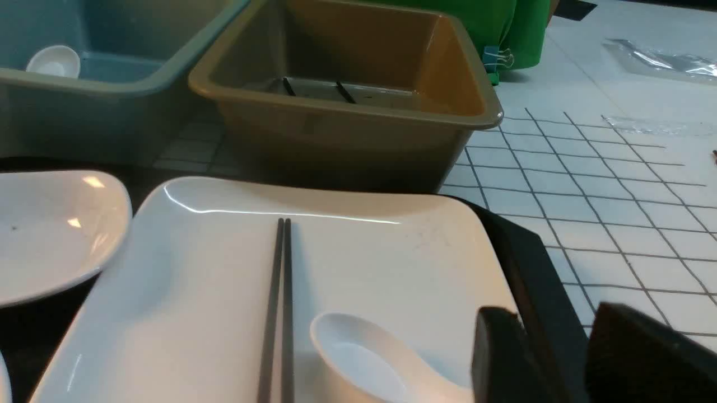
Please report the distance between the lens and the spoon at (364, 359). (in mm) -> 286
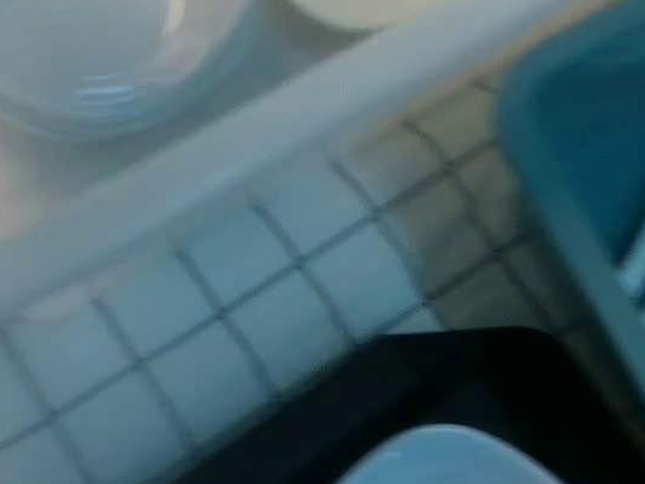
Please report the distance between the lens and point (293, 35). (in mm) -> 506
